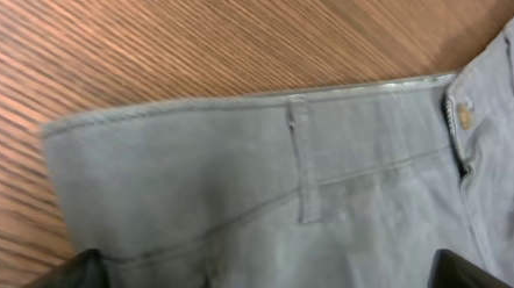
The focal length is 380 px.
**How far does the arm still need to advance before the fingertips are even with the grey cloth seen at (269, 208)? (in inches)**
around 1.6 in

